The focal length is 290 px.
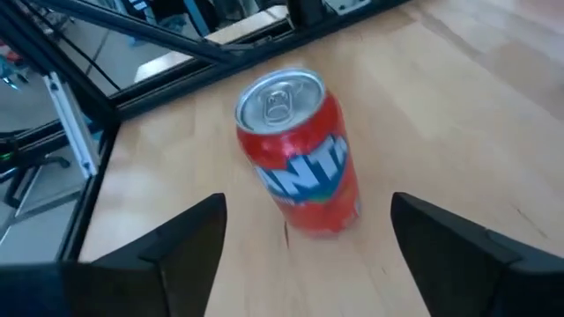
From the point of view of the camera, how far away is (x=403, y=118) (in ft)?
0.94

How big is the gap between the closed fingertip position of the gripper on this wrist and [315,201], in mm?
78

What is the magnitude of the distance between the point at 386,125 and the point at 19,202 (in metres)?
2.44

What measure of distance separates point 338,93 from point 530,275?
304 millimetres

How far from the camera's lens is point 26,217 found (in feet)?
5.71

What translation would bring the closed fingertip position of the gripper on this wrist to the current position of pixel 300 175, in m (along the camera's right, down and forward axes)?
(0.000, -0.008, 0.056)

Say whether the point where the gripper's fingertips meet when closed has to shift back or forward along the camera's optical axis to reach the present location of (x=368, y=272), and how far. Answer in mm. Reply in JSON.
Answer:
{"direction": "forward", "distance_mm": 96}

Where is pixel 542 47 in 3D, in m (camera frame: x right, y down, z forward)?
(0.261, -0.111, 0.284)

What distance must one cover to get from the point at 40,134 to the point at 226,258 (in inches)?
18.31

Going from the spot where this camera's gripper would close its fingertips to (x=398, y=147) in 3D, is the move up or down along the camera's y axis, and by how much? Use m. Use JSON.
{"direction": "up", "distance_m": 0.028}

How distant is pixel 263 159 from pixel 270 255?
4.38 inches

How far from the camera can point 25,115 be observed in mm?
2470

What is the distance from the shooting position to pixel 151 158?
38.4cm

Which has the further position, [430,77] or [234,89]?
[234,89]

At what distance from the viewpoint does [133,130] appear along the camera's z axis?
447 millimetres

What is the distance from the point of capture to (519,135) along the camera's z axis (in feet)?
0.77

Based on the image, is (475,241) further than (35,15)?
No

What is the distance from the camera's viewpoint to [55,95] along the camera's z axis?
1.296 feet

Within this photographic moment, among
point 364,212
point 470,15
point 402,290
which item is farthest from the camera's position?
point 470,15

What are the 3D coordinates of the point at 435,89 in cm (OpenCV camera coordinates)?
(15.9, -7.1, 29.5)

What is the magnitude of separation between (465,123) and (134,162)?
39.3 centimetres

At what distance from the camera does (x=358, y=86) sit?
1.110ft

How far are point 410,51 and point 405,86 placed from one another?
6.7 centimetres

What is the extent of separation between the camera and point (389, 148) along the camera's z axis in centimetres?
26.7

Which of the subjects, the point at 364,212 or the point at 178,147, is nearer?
the point at 364,212

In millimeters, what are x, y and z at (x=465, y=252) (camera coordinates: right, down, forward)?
(46, 23, 71)

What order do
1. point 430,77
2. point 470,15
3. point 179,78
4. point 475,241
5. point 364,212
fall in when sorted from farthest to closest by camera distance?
point 179,78 > point 470,15 > point 430,77 > point 364,212 > point 475,241
